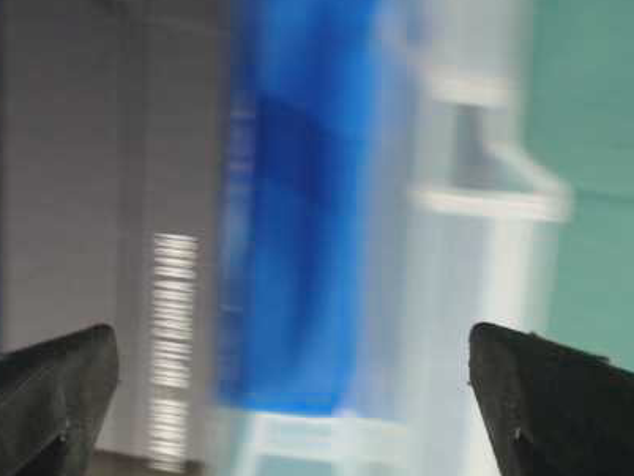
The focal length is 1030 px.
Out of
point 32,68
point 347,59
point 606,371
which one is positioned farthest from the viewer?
point 347,59

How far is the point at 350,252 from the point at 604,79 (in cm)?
10.1

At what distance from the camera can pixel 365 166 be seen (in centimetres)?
32.1

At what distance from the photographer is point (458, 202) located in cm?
18.3

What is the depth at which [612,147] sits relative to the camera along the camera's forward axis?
1.133 feet

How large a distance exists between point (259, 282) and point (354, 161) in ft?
0.168

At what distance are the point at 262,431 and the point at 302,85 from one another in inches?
5.27

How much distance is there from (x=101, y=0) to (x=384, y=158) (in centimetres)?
12.2

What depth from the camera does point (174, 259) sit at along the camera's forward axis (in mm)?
236

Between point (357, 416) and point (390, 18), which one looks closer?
point (390, 18)

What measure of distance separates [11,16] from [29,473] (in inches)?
4.99

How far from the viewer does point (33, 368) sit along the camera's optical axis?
0.128 meters

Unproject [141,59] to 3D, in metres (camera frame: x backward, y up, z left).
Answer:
(-0.226, 0.039, 0.038)

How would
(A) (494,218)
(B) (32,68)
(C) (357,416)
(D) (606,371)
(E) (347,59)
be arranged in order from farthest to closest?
(C) (357,416) → (E) (347,59) → (B) (32,68) → (A) (494,218) → (D) (606,371)

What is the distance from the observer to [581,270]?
14.03 inches

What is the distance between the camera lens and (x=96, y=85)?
228 mm

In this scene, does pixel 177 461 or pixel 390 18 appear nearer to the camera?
pixel 177 461

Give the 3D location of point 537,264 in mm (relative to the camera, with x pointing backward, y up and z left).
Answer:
(-357, -9, -76)

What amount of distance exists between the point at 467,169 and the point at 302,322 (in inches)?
6.39

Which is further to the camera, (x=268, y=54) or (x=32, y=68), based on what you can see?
(x=268, y=54)

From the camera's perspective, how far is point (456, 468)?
196 millimetres

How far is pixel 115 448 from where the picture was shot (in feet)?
0.816

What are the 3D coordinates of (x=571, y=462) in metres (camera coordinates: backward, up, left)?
(-0.122, -0.027, -0.030)
